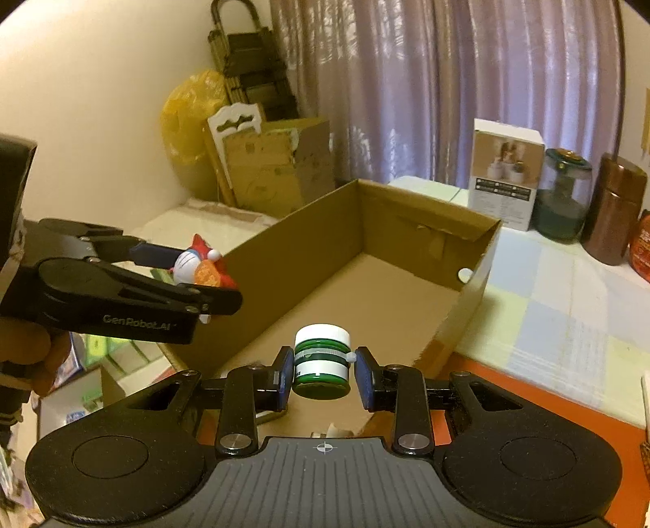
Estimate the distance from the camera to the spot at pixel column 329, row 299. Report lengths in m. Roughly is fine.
0.42 m

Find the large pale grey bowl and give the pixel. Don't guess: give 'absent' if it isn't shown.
absent

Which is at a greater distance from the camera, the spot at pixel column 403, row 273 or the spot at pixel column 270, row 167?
the spot at pixel column 270, row 167

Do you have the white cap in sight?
yes

